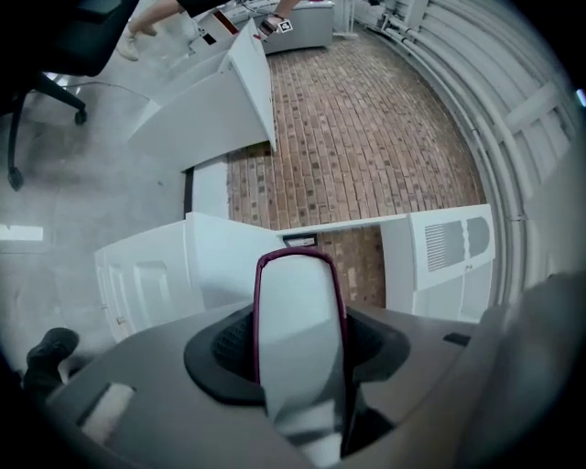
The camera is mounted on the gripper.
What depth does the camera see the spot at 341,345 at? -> 7.5 cm
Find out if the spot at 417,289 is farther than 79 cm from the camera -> Nope
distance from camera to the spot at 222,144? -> 67.0 cm
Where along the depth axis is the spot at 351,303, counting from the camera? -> 9.5 cm
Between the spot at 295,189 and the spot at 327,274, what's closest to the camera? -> The spot at 327,274
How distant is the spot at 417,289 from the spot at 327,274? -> 56.6 cm
